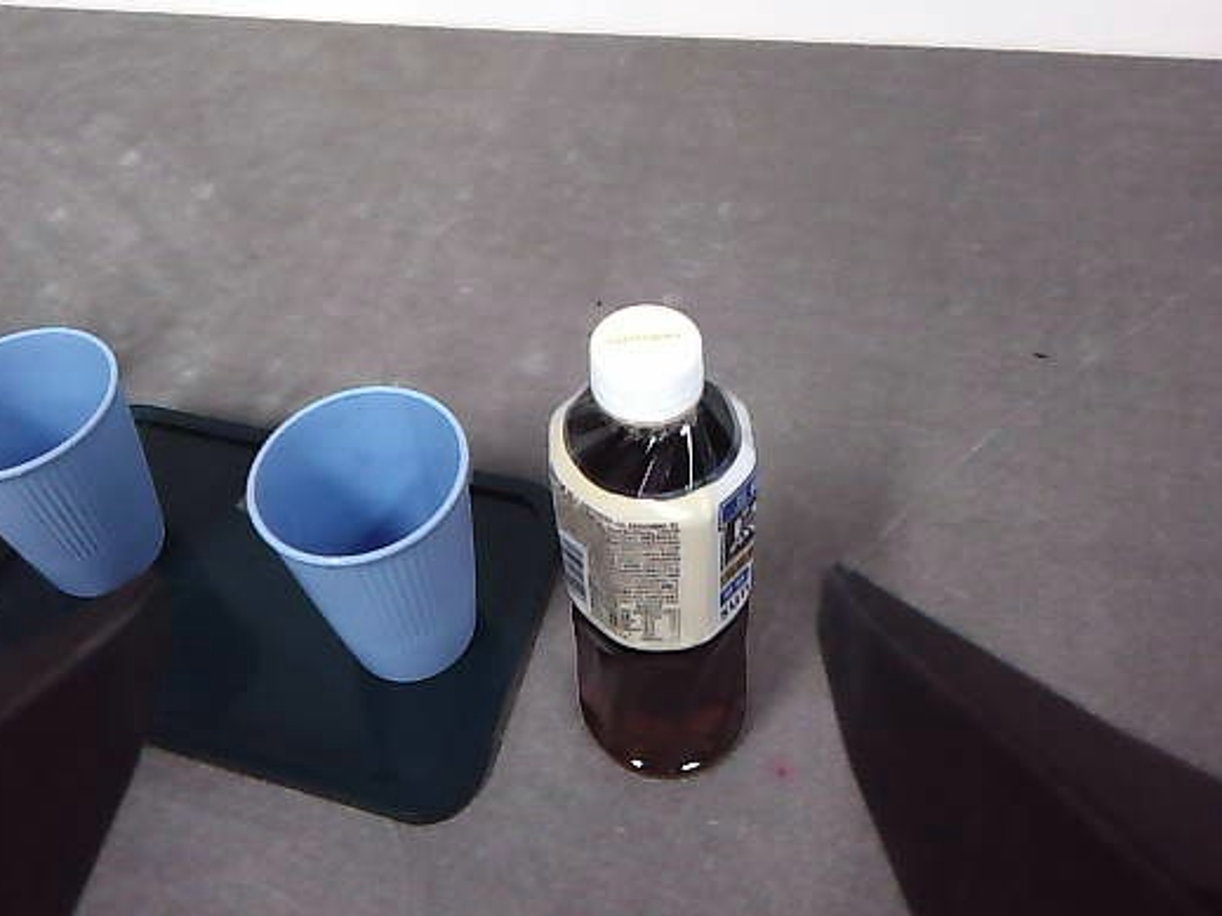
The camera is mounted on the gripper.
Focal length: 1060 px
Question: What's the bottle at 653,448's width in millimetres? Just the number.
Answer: 57

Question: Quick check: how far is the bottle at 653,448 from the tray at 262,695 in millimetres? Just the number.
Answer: 241

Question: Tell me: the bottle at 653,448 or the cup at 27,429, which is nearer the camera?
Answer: bottle

